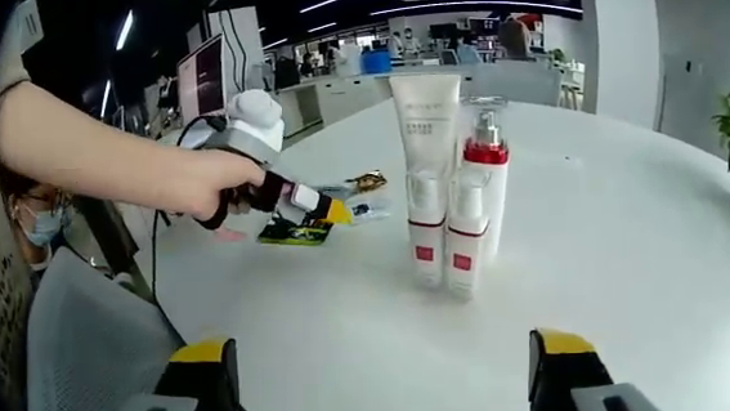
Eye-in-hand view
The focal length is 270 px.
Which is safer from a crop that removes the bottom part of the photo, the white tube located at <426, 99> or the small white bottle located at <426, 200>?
the white tube
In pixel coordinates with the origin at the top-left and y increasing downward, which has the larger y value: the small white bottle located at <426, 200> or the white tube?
the small white bottle
